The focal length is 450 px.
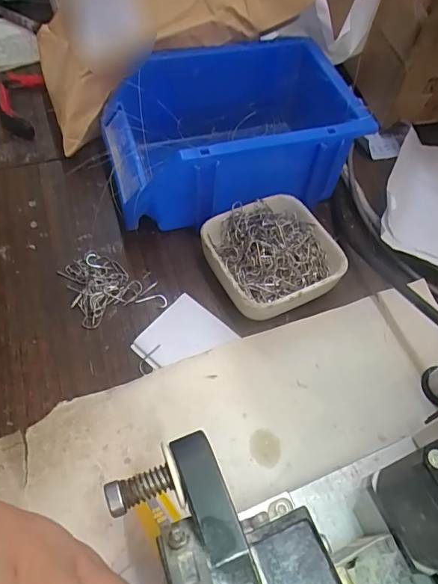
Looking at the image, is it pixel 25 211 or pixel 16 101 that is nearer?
pixel 25 211

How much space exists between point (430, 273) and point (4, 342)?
0.30 metres

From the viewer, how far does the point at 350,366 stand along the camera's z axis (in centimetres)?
28.6

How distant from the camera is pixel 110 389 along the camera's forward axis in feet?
0.90

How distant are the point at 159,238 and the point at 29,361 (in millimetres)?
129

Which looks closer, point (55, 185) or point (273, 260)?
point (273, 260)

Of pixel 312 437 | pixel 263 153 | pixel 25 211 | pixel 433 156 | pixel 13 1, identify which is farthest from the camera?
pixel 13 1

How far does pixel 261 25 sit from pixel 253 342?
262 millimetres

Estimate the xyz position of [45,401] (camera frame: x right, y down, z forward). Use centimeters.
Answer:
(-10.4, 6.6, 27.0)

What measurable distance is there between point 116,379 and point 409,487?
17.6cm

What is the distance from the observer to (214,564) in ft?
0.39

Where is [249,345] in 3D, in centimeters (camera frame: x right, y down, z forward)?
(2.0, 3.5, 29.4)

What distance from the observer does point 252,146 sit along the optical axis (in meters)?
0.29

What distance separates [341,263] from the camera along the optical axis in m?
0.30

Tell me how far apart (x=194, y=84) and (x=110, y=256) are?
6.27 inches

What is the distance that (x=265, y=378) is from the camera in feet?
0.92

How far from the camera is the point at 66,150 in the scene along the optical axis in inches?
14.44

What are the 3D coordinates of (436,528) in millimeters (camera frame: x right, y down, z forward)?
(78, 84, 160)

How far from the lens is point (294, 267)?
29.9 cm

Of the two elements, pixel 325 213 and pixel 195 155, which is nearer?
pixel 195 155

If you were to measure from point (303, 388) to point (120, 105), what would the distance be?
254mm

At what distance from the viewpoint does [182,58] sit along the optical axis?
339 millimetres

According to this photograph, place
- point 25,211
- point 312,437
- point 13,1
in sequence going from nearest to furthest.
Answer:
1. point 312,437
2. point 25,211
3. point 13,1
